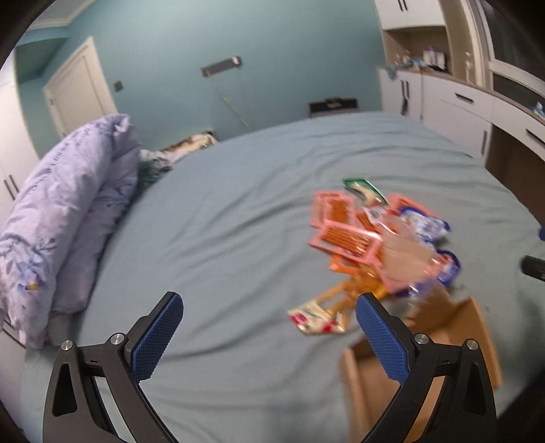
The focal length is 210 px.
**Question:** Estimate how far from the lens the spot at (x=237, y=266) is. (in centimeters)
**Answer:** 36.3 cm.

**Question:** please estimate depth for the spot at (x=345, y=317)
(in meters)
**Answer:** 0.246 m.

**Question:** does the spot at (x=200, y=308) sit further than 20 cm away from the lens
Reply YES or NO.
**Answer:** YES.

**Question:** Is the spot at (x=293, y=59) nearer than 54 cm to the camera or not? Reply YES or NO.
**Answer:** NO.

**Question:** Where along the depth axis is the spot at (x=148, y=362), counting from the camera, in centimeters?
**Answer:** 6.4 cm.

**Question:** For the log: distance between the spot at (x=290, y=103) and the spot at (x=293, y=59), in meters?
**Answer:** 0.420 m.

